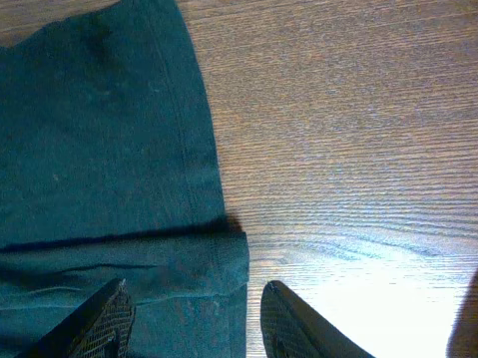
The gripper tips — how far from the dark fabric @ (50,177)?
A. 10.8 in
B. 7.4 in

B

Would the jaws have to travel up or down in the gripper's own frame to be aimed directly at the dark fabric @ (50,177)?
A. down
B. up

A

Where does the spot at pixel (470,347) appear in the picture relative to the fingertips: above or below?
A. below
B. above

A

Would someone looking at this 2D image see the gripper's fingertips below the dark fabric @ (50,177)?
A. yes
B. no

A

